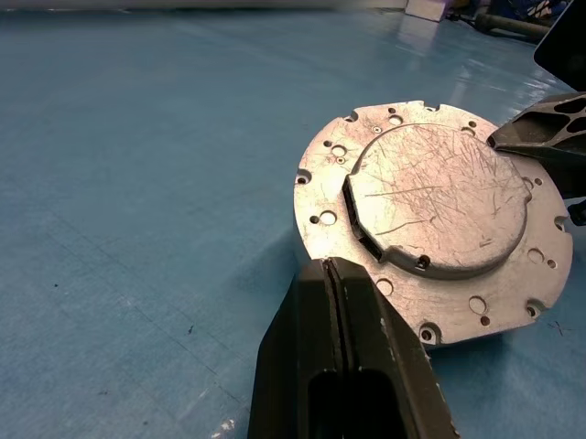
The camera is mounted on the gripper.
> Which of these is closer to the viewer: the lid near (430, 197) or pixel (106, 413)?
The nearer to the camera, of the lid near (430, 197) and pixel (106, 413), is pixel (106, 413).
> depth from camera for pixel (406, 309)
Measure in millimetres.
The camera sees pixel (406, 309) at a depth of 101 millimetres.
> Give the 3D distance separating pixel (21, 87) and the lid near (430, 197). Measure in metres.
The Euclidean distance from pixel (21, 87) to the lid near (430, 197) measures 0.265 metres.
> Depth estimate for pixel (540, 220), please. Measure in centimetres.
Pixel (540, 220) is at a depth of 12.1 centimetres.
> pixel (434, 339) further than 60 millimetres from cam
Yes
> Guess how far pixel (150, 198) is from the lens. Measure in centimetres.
The z-distance from the camera to pixel (150, 198) is 16.5 centimetres.
